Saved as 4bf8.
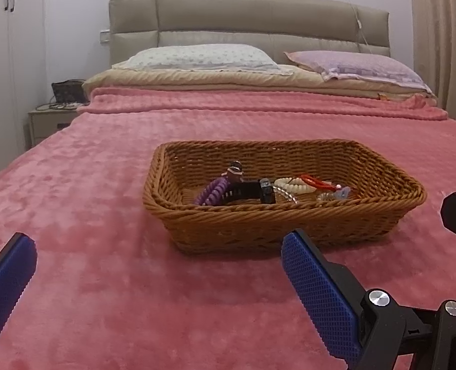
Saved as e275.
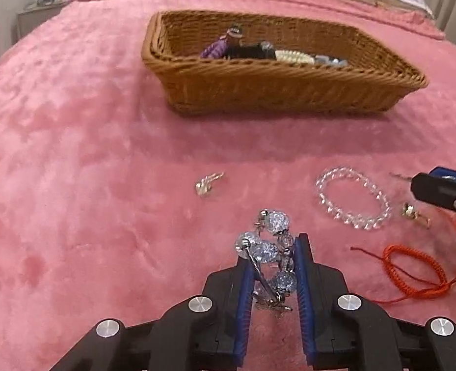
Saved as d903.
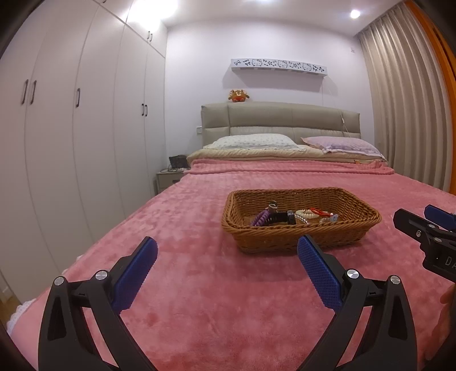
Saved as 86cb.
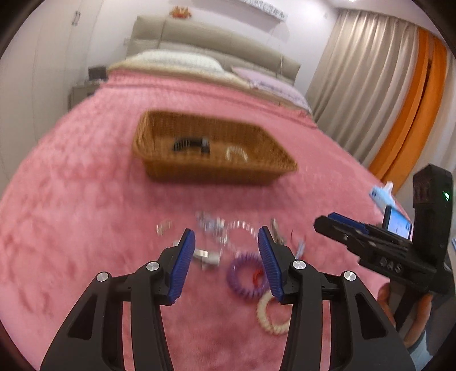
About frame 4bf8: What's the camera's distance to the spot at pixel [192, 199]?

Approximately 37 centimetres.

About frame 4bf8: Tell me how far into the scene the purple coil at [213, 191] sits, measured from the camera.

Approximately 30 centimetres.

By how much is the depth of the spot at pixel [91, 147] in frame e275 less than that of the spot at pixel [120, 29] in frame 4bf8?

132 centimetres.

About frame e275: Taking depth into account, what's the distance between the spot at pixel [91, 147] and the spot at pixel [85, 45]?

Approximately 28 centimetres.

